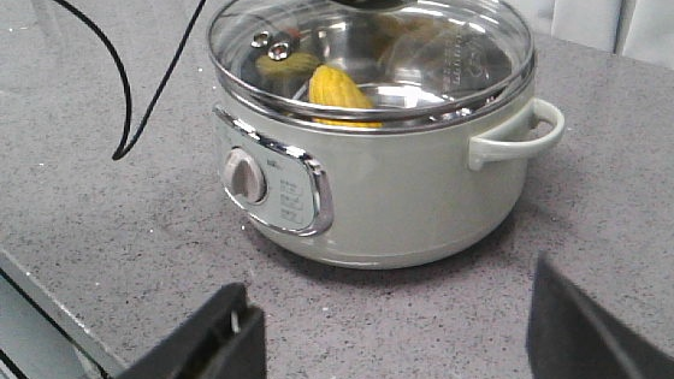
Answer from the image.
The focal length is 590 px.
Seen from the wrist camera, the pot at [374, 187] is offset from the fingertips by 0.4 in to the left.
Along where the gripper points, the separation between its tips and the pot is 9.6 in.
